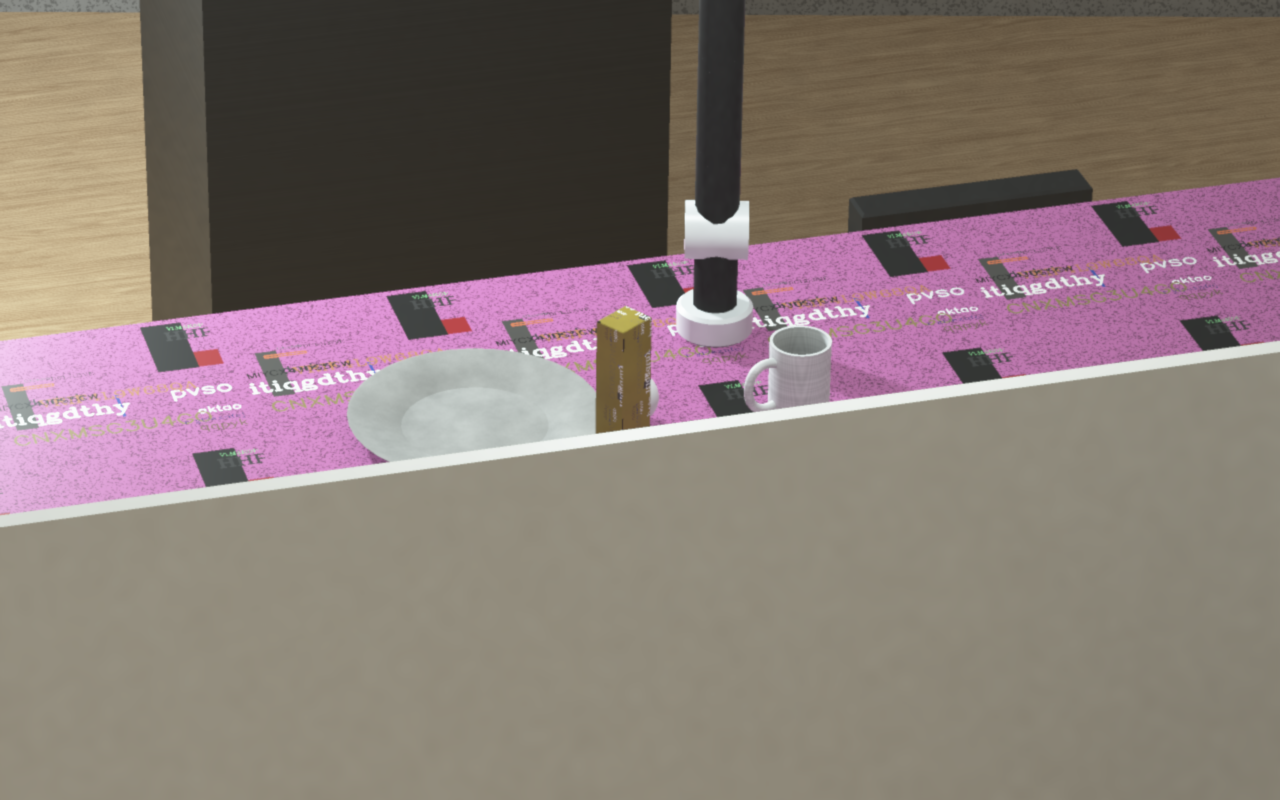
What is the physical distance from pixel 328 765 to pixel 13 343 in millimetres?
888

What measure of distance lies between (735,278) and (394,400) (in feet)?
1.317

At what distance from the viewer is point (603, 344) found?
516.2cm

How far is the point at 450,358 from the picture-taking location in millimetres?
5420

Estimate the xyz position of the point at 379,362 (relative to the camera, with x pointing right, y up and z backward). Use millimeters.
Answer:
(-280, 40, -5444)

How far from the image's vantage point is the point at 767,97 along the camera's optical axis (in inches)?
314.26

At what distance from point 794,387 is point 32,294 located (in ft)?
7.706

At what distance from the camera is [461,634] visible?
15.568ft

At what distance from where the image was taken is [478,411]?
17.550 feet

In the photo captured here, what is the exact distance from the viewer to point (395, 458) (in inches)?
206.25

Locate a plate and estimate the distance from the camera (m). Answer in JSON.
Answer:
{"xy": [468, 404], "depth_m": 5.361}

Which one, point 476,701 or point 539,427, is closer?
point 476,701

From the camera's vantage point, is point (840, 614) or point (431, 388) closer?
point (840, 614)

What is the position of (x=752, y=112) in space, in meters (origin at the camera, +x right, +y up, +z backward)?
(0.176, 0.450, -7.937)

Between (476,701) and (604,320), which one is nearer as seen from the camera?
(476,701)

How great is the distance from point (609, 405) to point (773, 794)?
0.481 meters

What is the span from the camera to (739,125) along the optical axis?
537.5 cm

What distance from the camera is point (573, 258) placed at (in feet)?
22.296
